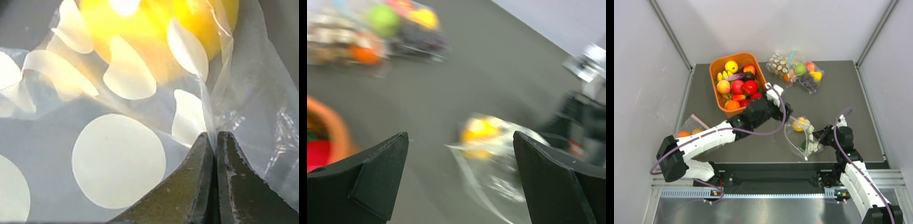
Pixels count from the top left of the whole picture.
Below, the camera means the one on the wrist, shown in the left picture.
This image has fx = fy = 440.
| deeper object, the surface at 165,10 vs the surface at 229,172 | surface at 165,10 |
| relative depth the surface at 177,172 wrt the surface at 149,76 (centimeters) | -7.1 |
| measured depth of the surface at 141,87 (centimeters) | 18.2 |
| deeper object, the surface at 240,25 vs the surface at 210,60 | surface at 240,25 |
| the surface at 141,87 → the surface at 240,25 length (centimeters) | 5.2 |
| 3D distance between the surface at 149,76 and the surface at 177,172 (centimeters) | 7.7 |
